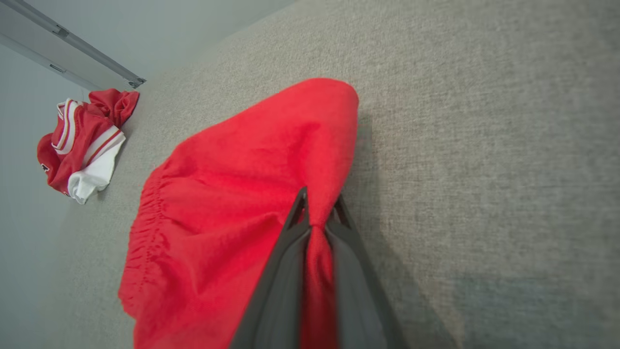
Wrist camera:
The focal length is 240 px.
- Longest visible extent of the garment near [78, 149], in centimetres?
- 16.3 cm
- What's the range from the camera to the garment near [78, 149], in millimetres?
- 295 mm
